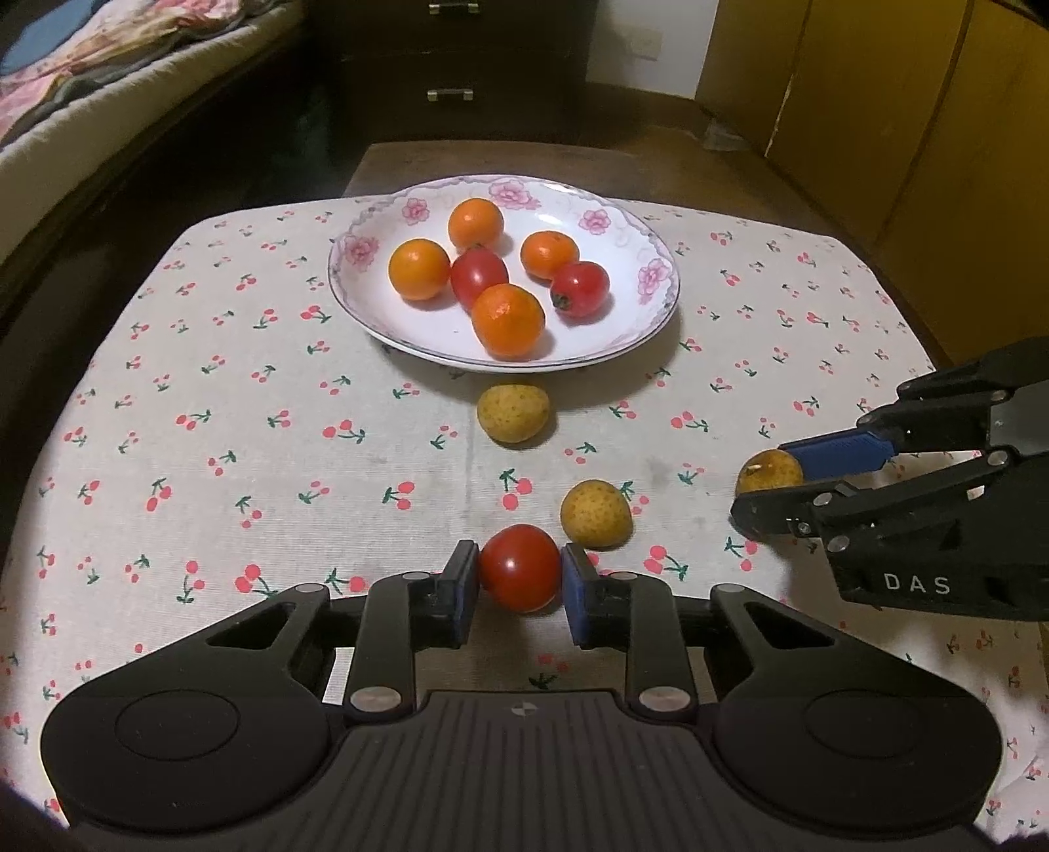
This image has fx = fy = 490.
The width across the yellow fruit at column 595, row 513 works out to 0.03 m.
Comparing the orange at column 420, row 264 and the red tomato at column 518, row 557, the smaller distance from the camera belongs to the red tomato.
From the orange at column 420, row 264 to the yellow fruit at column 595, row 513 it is 0.15 m.
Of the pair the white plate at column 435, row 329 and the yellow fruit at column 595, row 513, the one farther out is the white plate.
